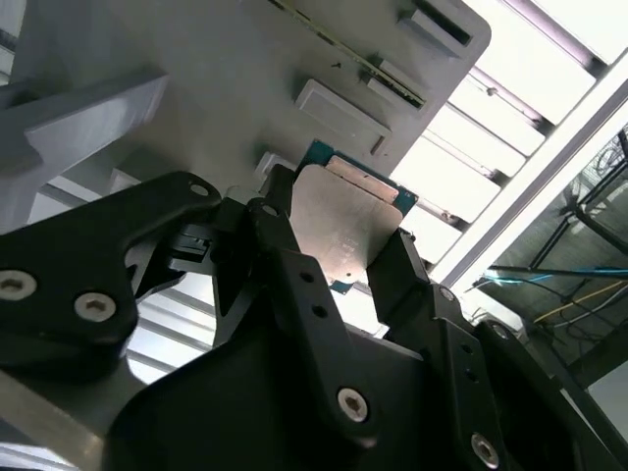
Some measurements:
Okay, how far behind the spot at pixel (236, 170) does the spot at pixel (595, 263) sit? Answer in centimetres. A rough figure will do.
around 102cm
Less than 30cm between the lens and the spot at pixel (68, 155)? (Y/N)
Y
Of the spot at pixel (91, 116) and the spot at pixel (35, 251), which is a longer way from the camera?
the spot at pixel (91, 116)
Could you estimate how far the spot at pixel (62, 245) is from the camera? Answer in centimetres. A rough figure will do.
around 7cm
